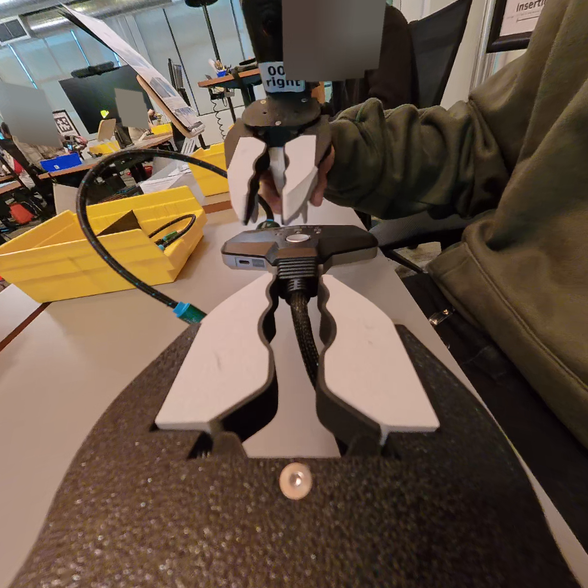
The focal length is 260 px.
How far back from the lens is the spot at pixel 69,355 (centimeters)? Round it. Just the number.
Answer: 35
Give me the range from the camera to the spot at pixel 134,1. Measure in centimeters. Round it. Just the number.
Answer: 494
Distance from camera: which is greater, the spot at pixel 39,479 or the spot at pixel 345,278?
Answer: spot at pixel 345,278
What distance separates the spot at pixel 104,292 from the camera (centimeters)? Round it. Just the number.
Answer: 47
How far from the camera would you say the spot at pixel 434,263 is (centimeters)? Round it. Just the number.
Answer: 33
